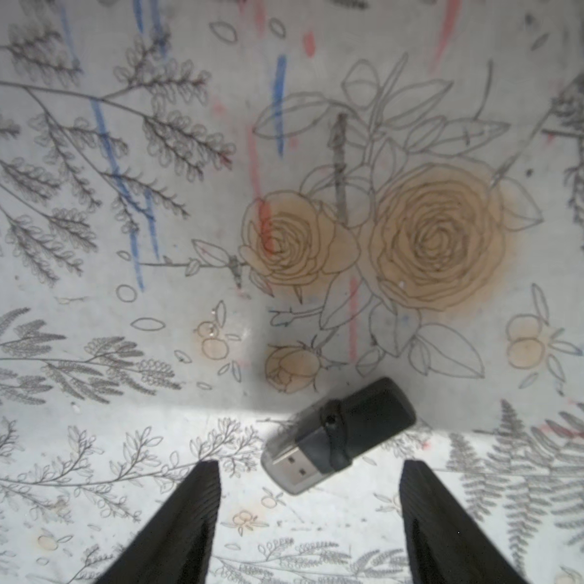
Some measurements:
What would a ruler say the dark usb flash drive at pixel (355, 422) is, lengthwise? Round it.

5 centimeters

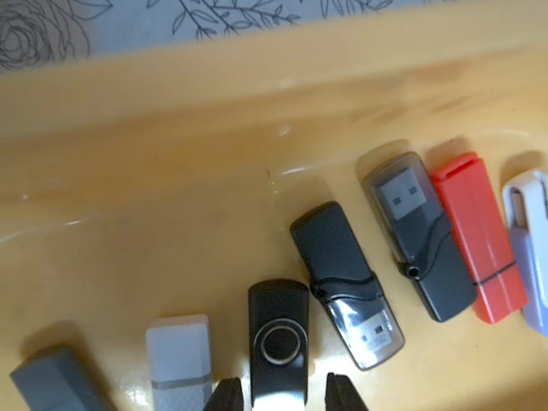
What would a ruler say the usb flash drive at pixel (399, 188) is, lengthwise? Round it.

5 centimeters

